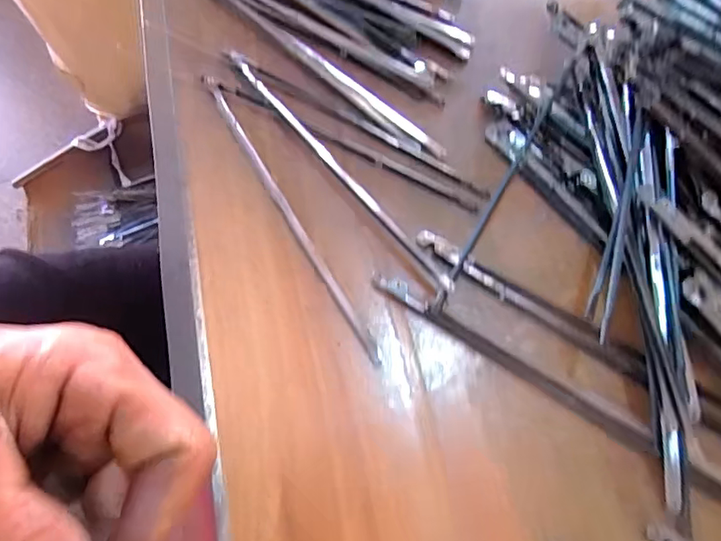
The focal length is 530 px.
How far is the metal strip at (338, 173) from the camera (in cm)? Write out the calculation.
Opposite edges: (230, 51), (448, 290)
True span ≈ 16.1 cm
Apparent span = √((448 - 230)² + (290 - 51)²) = 323 px
Depth = focal length × true span / apparent span = 530 × 16.1 / 323 = 26.4 cm
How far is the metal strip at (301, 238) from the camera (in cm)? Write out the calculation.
Opposite edges: (207, 81), (380, 364)
True span ≈ 16.1 cm
Apparent span = √((380 - 207)² + (364 - 81)²) = 332 px
Depth = focal length × true span / apparent span = 530 × 16.1 / 332 = 25.7 cm
